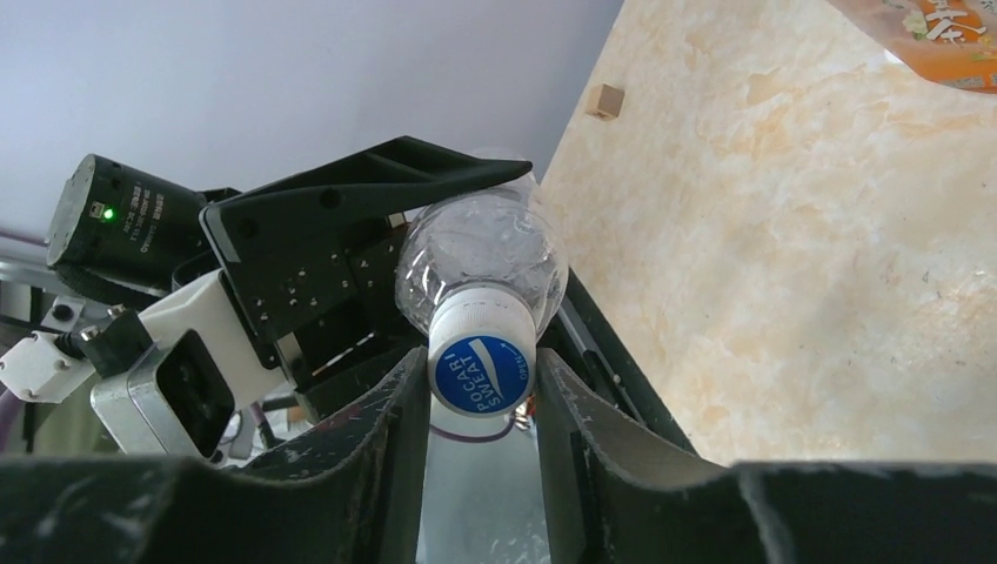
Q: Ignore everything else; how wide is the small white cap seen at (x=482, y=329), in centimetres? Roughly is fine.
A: about 3 cm
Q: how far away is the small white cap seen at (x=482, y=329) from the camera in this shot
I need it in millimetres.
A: about 132 mm
